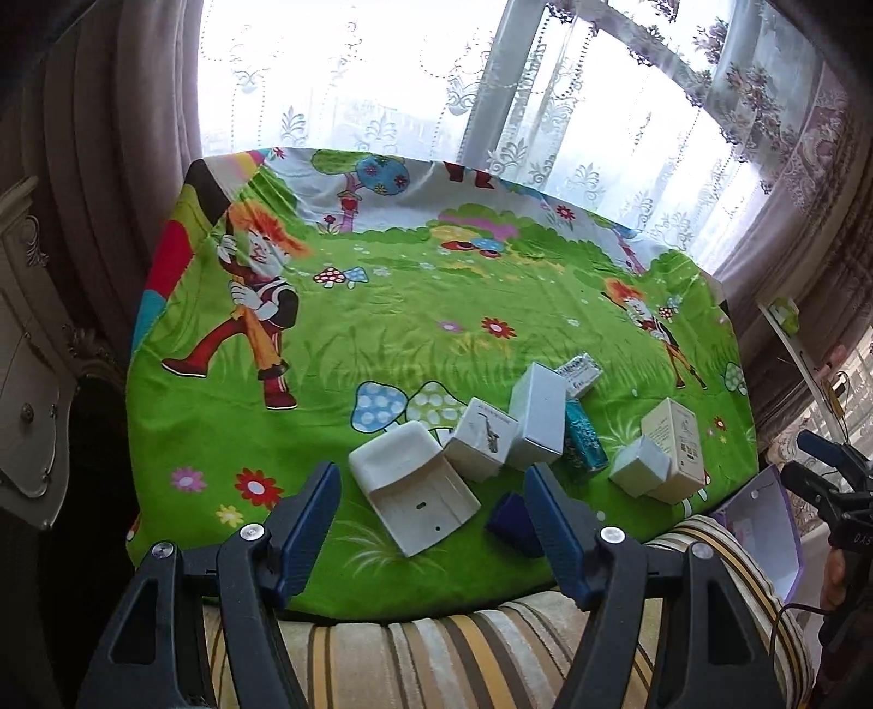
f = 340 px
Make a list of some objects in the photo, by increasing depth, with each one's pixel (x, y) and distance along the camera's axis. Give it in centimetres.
- dark blue box: [509, 520], 21.4 cm
- white cardboard box: [479, 445], 22.2 cm
- white cardboard box: [406, 476], 22.3 cm
- white cardboard box: [642, 466], 24.6 cm
- teal box: [583, 450], 25.6 cm
- white cardboard box: [538, 398], 26.2 cm
- white cardboard box: [671, 425], 27.5 cm

